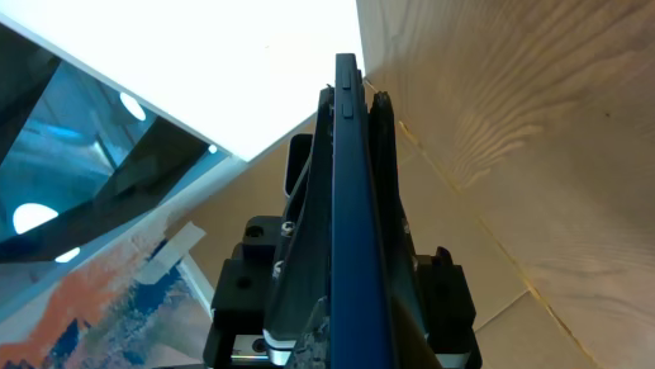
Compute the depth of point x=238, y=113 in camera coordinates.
76.3 cm.
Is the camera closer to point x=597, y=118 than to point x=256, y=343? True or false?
False.
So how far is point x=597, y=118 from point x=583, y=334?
60.9 cm.
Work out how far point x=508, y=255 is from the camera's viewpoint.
87.7 cm.
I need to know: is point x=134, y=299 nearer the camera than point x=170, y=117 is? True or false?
False.
